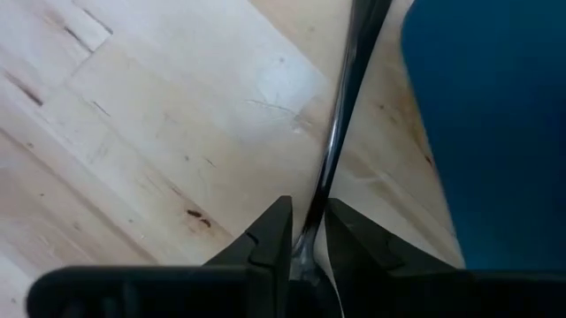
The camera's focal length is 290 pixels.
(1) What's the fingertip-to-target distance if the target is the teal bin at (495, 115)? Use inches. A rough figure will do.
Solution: 3
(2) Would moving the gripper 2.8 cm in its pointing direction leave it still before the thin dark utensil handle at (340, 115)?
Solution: No
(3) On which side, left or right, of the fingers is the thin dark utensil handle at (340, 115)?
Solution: right
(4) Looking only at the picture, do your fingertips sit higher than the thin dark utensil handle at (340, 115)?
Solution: No
